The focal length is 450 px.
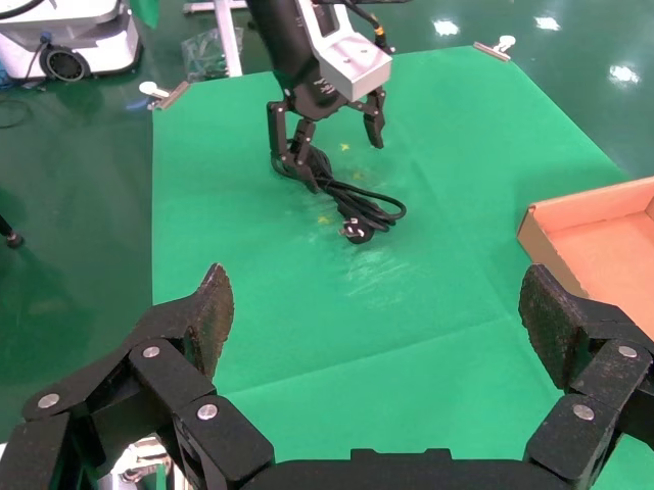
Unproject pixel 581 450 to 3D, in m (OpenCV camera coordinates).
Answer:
(0.041, 0.033, 0.070)

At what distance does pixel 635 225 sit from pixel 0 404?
1300mm

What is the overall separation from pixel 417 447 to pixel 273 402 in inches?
4.77

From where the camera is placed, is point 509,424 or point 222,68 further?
point 222,68

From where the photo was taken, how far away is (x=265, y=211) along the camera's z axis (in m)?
0.514

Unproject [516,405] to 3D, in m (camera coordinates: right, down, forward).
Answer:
(0.160, 0.136, 0.367)

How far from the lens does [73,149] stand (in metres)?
1.654

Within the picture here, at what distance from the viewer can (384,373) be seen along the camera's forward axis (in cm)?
38.5

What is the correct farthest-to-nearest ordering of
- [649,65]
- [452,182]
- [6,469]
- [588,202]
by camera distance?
[649,65], [452,182], [588,202], [6,469]

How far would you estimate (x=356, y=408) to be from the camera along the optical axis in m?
0.364

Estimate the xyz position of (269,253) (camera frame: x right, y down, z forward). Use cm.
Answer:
(-6.0, 0.9, 47.3)

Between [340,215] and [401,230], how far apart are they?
7.1 cm

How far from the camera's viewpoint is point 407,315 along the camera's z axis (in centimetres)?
42.4

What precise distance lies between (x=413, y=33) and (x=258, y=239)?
75.38 inches

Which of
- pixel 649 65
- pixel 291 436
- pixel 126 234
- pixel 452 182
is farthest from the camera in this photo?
pixel 649 65

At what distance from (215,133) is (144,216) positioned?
36.84 inches

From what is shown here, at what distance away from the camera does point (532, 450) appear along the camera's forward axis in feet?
0.232

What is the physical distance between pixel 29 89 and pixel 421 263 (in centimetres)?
207.3

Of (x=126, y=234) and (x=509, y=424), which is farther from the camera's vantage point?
(x=126, y=234)

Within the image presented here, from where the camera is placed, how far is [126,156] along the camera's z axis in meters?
1.634

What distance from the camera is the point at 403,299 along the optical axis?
43.6cm

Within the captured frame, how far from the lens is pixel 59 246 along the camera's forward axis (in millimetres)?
1350

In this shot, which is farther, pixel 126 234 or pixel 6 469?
pixel 126 234
